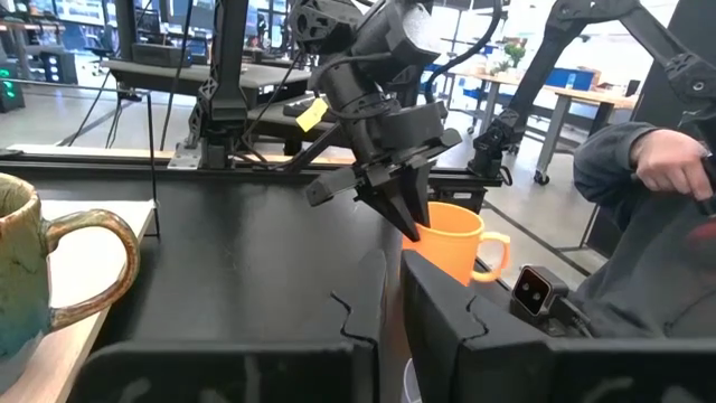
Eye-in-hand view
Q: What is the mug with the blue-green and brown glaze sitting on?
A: A light wooden board
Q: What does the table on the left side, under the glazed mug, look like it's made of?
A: Light-coloured wood
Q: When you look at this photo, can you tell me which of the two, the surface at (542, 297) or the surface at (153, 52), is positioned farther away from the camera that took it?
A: the surface at (153, 52)
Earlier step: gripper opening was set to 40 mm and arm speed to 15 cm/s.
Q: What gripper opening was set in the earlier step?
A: 40 mm
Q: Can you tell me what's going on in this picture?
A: In a workshop-like room, a black robot arm has its gripper at an orange mug, with a glazed mug on the left and someone in dark clothing seated on the right.
